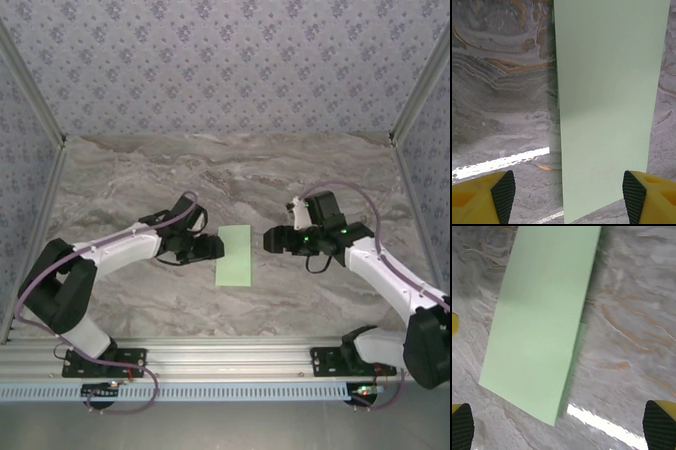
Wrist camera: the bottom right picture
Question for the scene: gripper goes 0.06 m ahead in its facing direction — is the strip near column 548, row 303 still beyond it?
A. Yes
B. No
A
